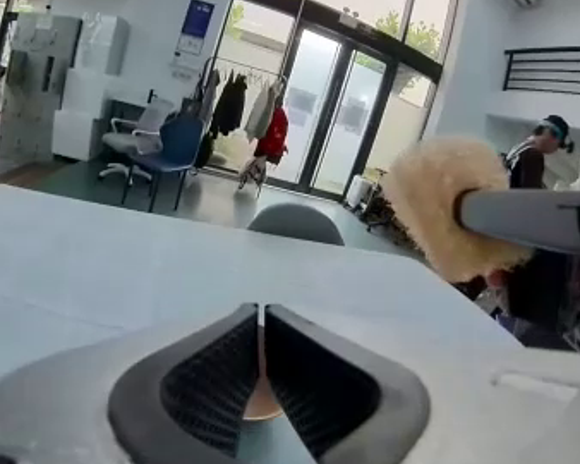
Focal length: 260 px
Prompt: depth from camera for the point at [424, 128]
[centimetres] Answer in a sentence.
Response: By my estimate, the point at [424, 128] is 400 centimeters from the camera.

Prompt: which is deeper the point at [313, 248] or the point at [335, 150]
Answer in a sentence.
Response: Ranking the point at [313, 248] and the point at [335, 150] by depth, the farther comes out as the point at [335, 150].

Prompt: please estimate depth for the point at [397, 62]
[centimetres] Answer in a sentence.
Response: Seen from the camera, the point at [397, 62] lies at a depth of 345 centimeters.

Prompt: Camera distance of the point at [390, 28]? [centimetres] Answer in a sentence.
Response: The depth at the point at [390, 28] is 321 centimeters.

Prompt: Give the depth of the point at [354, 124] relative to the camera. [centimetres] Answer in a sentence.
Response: The point at [354, 124] lies at roughly 377 centimeters from the camera.

